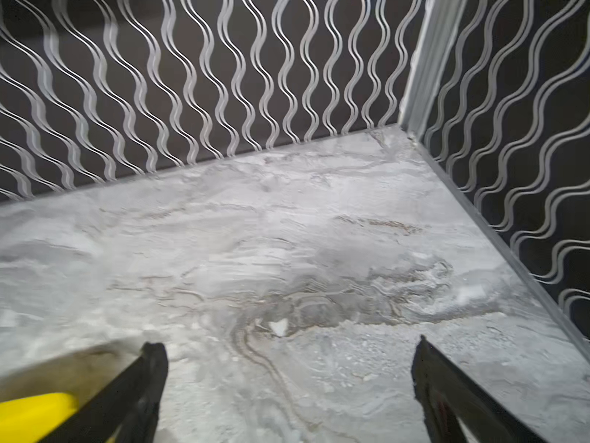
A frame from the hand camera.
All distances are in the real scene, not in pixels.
Input: Work out how far the spot at pixel (525, 157) is from the spot at pixel (322, 79). Tell me briefly.
Output: 0.314 m
Input: Which of these two is further from the camera: the spot at pixel (386, 114), the spot at pixel (322, 79)? Tell me briefly.
Output: It's the spot at pixel (386, 114).
Input: How far from the camera would you say the spot at pixel (525, 157) is? Tell me briefly.
Output: 0.316 m.
